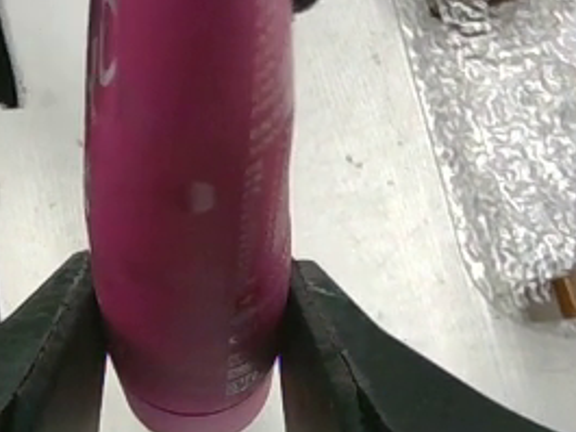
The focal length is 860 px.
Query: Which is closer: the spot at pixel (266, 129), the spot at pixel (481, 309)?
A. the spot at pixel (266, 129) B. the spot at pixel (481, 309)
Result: A
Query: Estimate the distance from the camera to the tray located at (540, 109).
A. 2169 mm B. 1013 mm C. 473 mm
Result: C
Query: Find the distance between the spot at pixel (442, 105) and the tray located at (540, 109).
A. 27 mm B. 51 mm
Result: B
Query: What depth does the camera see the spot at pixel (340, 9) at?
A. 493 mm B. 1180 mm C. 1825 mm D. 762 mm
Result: A
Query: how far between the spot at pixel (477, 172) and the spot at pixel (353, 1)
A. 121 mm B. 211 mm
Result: A
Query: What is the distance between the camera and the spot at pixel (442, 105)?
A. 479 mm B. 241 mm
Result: A
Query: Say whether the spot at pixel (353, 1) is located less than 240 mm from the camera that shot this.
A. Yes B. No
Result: B
